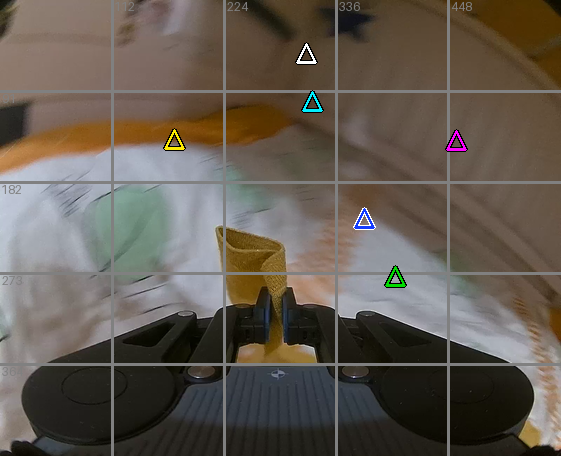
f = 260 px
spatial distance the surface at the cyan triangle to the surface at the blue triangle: 0.602 metres.
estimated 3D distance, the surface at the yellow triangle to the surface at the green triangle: 0.544 metres.
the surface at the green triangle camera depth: 0.545 metres.
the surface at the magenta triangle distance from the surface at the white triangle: 0.721 metres.
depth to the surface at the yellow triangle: 0.437 metres.
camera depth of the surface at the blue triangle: 0.712 metres.
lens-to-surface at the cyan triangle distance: 1.005 metres.
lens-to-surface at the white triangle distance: 0.913 metres.
